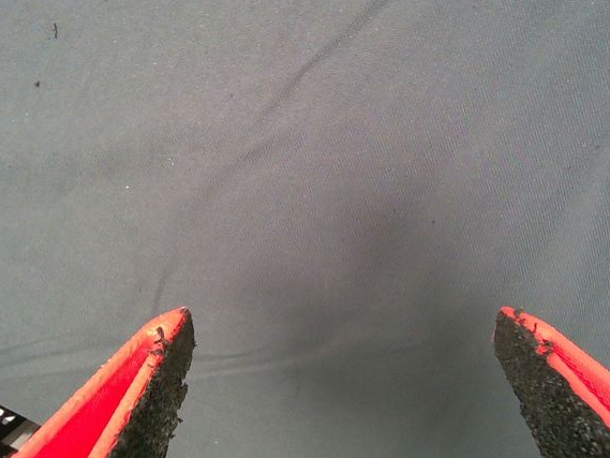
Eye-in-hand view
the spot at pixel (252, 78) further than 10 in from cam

No.

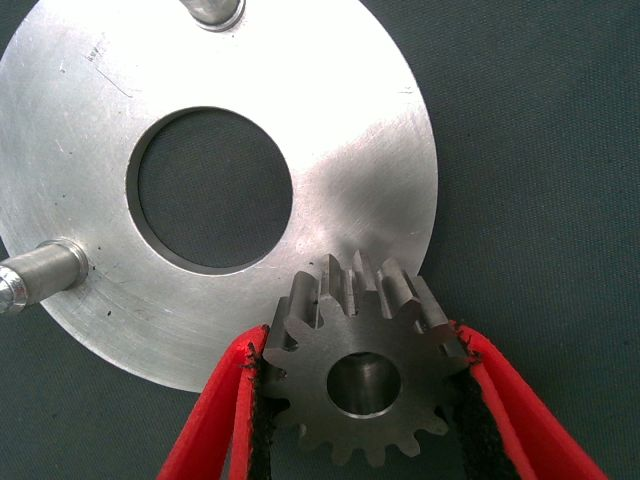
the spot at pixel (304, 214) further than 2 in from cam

Yes.

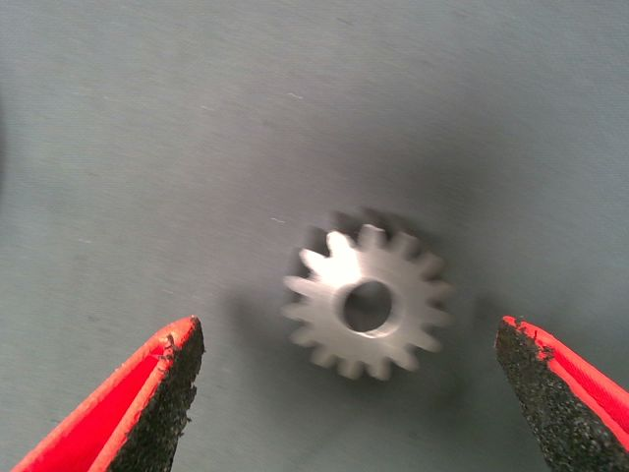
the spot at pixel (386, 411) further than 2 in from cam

Yes.

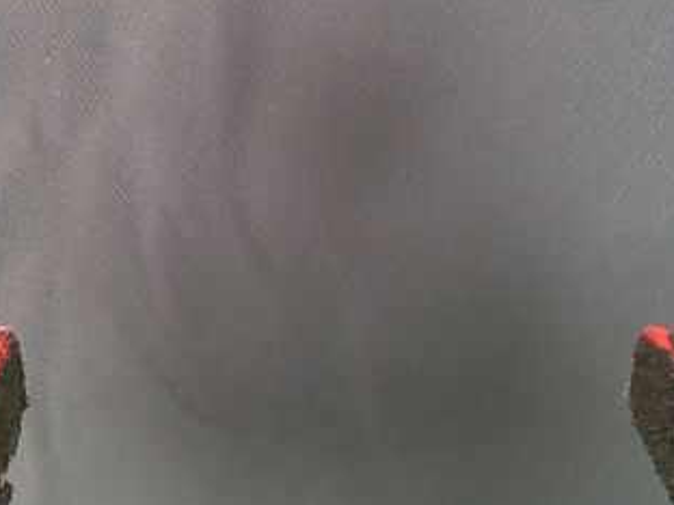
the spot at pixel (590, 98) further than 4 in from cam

Yes.

